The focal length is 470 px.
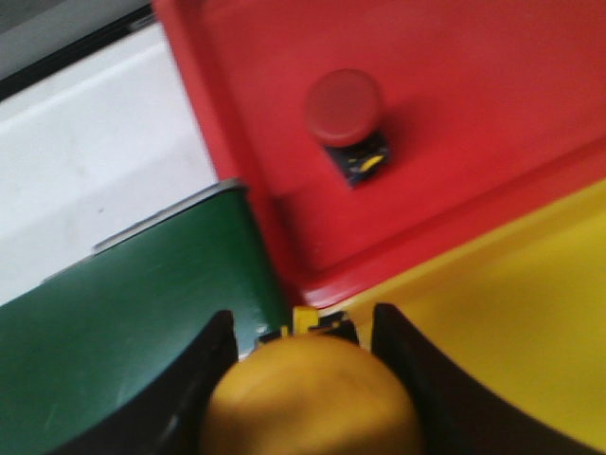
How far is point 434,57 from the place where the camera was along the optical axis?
307 millimetres

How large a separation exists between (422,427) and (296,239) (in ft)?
0.741

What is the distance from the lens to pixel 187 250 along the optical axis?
23.0cm

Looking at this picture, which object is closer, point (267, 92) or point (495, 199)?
point (495, 199)

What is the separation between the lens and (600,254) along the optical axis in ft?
0.845

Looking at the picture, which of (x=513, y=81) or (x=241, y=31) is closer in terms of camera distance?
(x=513, y=81)

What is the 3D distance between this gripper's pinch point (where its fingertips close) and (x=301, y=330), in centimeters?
1.2

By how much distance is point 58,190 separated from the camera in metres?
0.337

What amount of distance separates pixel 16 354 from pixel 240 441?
22.1 cm

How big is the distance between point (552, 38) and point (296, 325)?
26.5 centimetres

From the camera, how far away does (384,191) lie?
29.0cm

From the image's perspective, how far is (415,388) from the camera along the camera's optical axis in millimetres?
79

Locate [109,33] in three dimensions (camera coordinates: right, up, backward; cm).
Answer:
(-14.3, 13.7, -35.3)

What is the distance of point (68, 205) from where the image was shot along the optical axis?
13.10 inches

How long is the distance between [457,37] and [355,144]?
121 mm

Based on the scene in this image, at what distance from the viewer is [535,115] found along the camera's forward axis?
11.15 inches

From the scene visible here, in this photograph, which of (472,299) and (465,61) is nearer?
(472,299)

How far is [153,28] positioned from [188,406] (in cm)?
34.2

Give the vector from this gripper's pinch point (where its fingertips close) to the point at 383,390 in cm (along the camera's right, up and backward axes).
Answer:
(1.1, 0.3, 3.9)

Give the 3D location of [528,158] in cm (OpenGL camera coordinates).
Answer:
(13.5, 3.4, -27.8)

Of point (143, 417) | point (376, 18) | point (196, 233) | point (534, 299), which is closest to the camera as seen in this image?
point (143, 417)

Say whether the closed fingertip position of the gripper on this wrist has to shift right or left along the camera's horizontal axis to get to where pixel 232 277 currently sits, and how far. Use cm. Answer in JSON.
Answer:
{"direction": "left", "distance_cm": 3.5}

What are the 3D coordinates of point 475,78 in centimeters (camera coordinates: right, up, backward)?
(11.1, 8.7, -29.7)

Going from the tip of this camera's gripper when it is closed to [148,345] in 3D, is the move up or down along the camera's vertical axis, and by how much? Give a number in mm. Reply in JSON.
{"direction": "down", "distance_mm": 30}

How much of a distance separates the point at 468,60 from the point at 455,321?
0.165m

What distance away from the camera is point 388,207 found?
287mm

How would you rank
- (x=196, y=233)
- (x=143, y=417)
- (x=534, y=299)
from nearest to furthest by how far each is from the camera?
1. (x=143, y=417)
2. (x=196, y=233)
3. (x=534, y=299)
